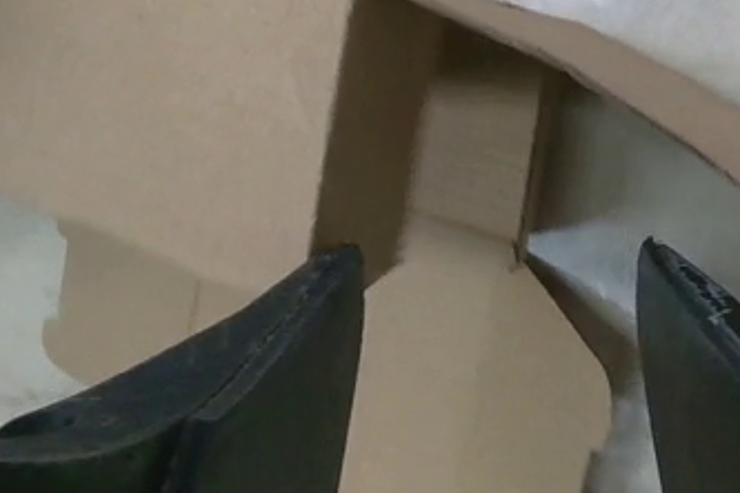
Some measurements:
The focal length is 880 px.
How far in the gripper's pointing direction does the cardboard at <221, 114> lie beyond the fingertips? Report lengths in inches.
0.7in
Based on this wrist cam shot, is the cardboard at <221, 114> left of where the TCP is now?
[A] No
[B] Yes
[B]
